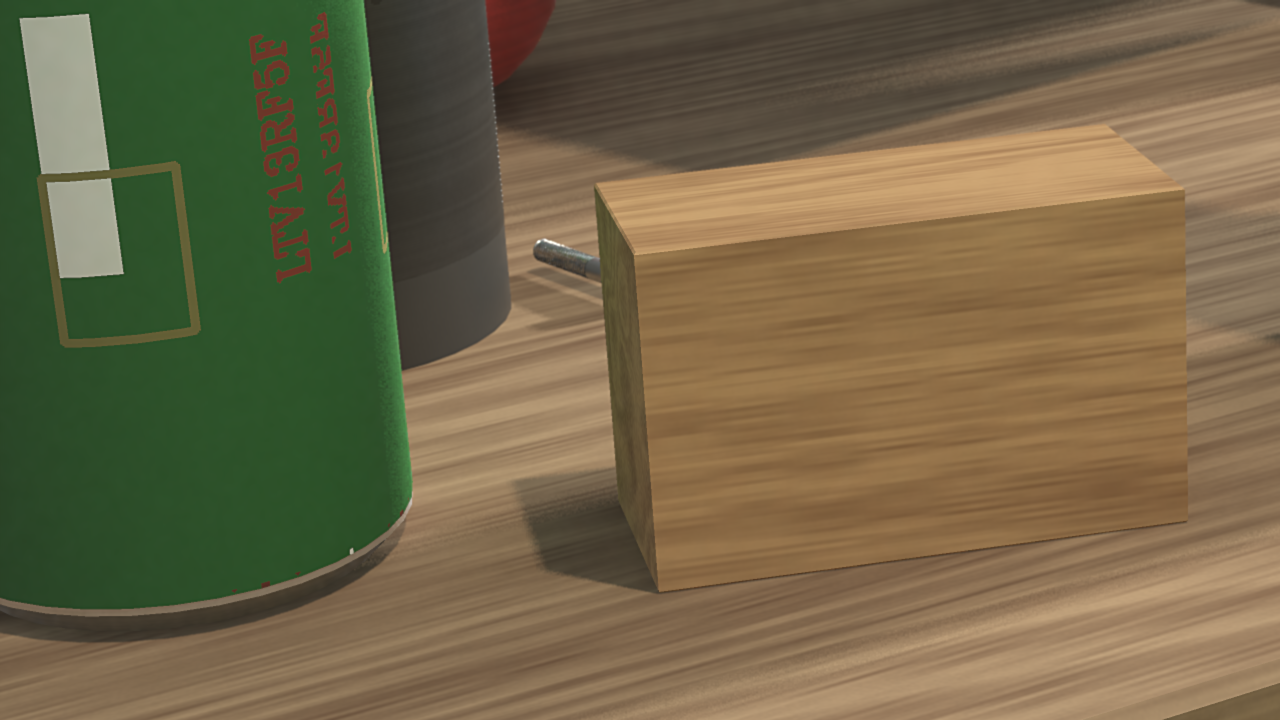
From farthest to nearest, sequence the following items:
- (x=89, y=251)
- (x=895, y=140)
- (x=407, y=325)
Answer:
(x=895, y=140) → (x=407, y=325) → (x=89, y=251)

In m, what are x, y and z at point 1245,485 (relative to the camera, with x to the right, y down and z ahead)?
(0.083, 0.017, 0.420)

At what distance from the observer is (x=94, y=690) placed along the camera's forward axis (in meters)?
0.39

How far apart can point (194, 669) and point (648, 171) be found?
0.711 ft

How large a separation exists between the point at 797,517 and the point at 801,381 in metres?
0.02

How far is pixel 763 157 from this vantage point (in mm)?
587

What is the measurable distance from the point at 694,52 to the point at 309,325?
0.28 meters

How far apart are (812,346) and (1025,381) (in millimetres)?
29

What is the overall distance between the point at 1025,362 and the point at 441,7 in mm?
126

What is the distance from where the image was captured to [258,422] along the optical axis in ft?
1.28

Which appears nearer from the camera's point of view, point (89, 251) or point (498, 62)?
point (89, 251)

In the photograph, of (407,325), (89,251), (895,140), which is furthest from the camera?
(895,140)

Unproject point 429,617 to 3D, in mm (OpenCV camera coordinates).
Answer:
(-27, 33, 398)

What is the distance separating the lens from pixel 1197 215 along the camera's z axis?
534 mm

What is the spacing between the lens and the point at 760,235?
0.39 metres

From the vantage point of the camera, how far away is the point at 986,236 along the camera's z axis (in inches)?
15.41

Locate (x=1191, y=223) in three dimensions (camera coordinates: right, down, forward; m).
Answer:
(0.095, -0.024, 0.530)

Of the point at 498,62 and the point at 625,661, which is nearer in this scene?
the point at 625,661

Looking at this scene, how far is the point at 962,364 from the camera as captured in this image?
0.40 m

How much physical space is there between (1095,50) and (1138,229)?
25.6 centimetres

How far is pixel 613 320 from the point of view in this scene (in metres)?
0.41

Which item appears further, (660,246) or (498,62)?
(498,62)

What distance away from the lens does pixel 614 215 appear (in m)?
0.40
